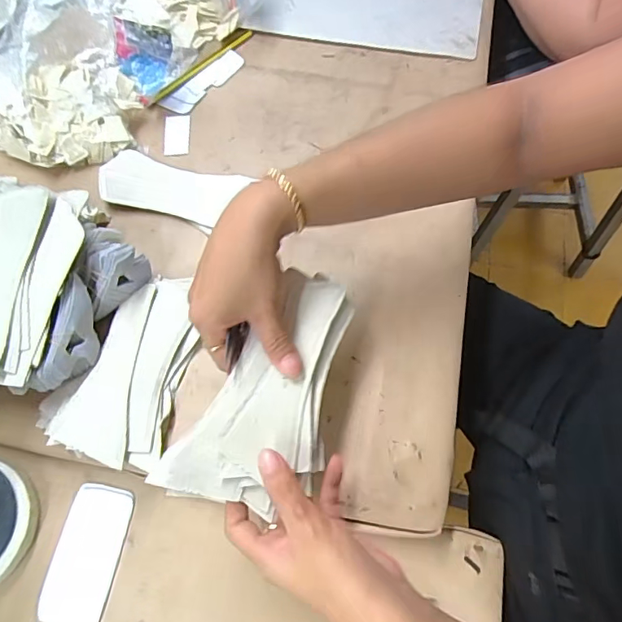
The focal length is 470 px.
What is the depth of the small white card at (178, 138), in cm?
52.5
